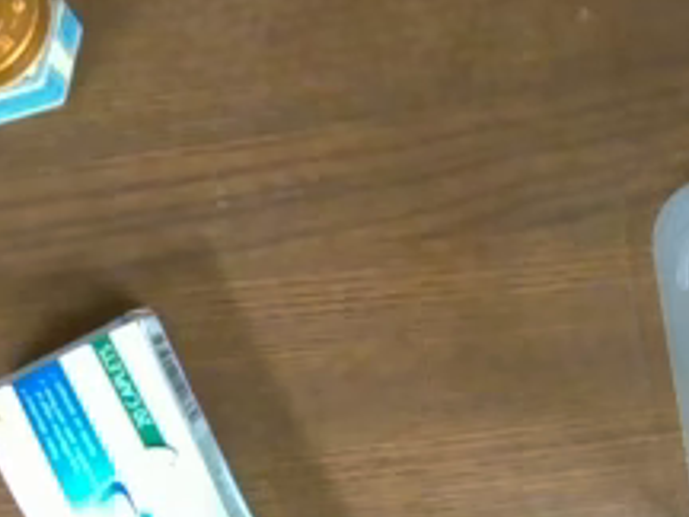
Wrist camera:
Tell me: the spot at pixel x=23, y=374 or the spot at pixel x=457, y=145, which is nearer the camera?
A. the spot at pixel x=23, y=374
B. the spot at pixel x=457, y=145
A. the spot at pixel x=23, y=374
The spot at pixel x=295, y=406 is how far from the camera?
A. 290 mm
B. 478 mm
A. 290 mm
Tell me if the spot at pixel x=601, y=183 is farther away than the spot at pixel x=84, y=442.
A. Yes
B. No
A. Yes
